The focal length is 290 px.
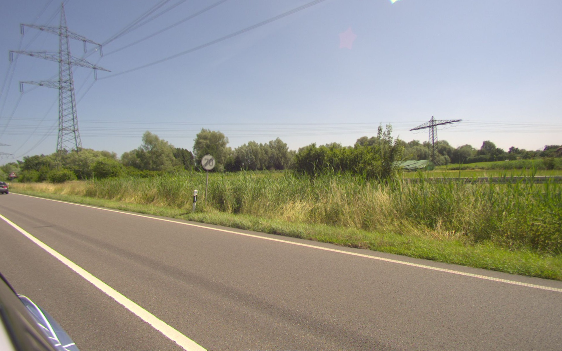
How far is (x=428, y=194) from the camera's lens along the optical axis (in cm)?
791

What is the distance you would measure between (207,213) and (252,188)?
254cm

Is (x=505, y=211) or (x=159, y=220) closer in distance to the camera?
(x=505, y=211)

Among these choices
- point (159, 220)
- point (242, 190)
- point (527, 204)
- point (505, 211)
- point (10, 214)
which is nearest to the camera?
point (505, 211)

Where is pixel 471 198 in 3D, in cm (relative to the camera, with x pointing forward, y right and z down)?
(805, 537, 65)

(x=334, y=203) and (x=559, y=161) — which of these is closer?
(x=334, y=203)

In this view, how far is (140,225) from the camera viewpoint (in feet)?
32.1

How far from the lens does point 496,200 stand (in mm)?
6595

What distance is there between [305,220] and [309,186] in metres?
1.77

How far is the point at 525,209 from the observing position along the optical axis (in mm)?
7127

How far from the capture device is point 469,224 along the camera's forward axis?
22.7 ft

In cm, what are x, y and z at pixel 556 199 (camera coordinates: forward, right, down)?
(615, 590, 50)

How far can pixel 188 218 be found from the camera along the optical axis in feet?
34.3

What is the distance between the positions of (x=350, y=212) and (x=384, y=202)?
3.38 ft

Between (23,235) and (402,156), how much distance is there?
52.7 ft

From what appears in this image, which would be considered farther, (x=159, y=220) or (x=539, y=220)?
(x=159, y=220)

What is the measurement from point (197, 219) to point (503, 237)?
8.57 metres

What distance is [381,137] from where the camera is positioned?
16369mm

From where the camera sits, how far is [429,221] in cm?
759

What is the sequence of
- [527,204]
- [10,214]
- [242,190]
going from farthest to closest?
1. [10,214]
2. [242,190]
3. [527,204]

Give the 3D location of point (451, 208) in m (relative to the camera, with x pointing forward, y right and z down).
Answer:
(7.54, 4.52, 0.86)

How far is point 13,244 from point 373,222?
897cm

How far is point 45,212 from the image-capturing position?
1393 cm
